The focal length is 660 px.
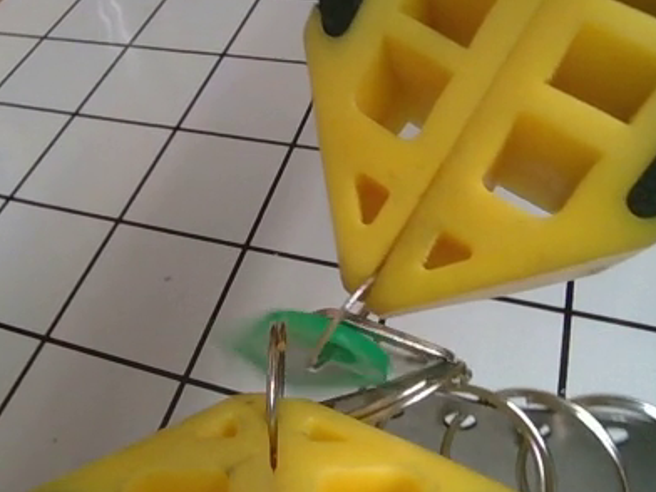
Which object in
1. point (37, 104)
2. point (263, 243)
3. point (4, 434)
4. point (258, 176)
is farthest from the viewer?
point (37, 104)

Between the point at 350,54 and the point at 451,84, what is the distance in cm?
1.3

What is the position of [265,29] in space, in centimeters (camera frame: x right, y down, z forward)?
(-5.8, -20.2, 60.0)

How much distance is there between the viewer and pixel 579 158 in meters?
0.080

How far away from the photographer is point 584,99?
0.087m

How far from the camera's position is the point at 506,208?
8.2cm

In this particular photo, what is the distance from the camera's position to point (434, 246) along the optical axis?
86 mm

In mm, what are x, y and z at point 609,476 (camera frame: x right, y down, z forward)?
(131, 107, 334)

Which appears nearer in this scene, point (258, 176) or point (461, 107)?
point (461, 107)

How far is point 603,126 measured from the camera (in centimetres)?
7.6

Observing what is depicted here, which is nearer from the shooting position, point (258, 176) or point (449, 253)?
point (449, 253)

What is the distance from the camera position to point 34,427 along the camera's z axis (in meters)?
0.373

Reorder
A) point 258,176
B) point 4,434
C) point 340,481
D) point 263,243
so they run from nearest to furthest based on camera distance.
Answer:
point 340,481 < point 4,434 < point 263,243 < point 258,176

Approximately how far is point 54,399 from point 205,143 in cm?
22.2

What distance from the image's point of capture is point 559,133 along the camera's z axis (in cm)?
7.8

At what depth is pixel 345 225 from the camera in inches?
3.46

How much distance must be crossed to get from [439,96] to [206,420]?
0.168 ft

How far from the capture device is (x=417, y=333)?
39.4 centimetres

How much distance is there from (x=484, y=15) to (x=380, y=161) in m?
0.022

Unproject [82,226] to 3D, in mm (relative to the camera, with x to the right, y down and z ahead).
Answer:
(-178, -14, 465)

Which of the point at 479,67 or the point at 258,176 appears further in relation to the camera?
the point at 258,176

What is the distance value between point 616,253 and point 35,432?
370mm

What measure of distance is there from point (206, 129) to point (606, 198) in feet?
1.537
